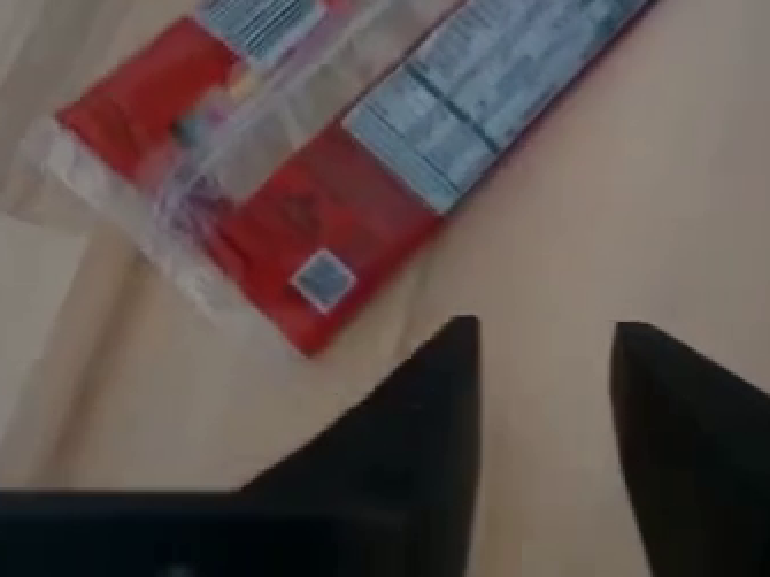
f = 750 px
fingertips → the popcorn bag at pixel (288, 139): 13 centimetres.
